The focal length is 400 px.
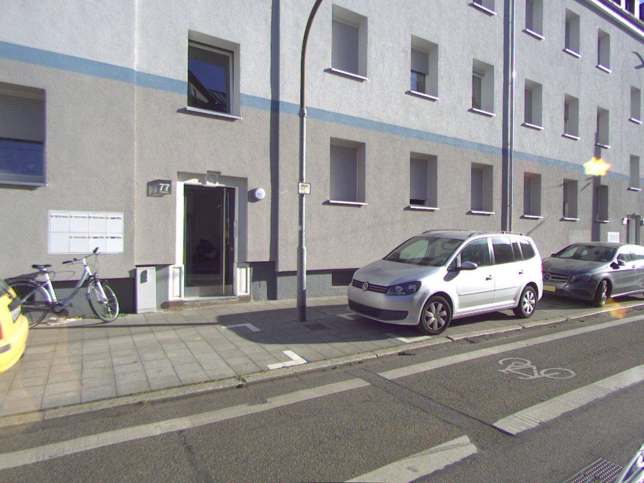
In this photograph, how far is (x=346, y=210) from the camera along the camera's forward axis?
31.7ft

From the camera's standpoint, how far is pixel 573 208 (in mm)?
15266

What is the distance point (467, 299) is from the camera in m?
6.63

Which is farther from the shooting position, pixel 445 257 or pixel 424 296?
pixel 445 257

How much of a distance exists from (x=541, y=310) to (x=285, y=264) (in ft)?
18.3

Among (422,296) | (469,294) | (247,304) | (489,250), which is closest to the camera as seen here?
(422,296)

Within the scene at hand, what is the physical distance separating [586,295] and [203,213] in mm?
11468

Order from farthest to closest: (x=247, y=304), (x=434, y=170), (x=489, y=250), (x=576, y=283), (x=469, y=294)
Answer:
(x=434, y=170) → (x=576, y=283) → (x=247, y=304) → (x=489, y=250) → (x=469, y=294)

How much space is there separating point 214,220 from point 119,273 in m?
5.45

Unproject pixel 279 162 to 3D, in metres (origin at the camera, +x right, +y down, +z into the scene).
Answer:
(-0.94, -1.68, 8.80)

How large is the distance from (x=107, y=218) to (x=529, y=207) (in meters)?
13.1

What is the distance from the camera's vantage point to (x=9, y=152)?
22.7ft

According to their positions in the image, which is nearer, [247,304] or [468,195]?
[247,304]

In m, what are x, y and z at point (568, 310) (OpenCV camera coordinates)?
(5.32, 1.42, 8.37)

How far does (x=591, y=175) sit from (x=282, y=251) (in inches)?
535

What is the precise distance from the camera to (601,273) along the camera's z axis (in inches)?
347

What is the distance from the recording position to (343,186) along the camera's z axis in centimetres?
1004

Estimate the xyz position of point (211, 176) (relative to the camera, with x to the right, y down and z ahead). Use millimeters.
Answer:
(-2241, -1273, 8220)

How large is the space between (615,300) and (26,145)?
42.3 feet

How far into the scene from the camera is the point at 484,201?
1276cm

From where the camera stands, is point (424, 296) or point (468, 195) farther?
point (468, 195)

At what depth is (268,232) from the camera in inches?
345

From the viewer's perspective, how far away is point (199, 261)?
10698mm
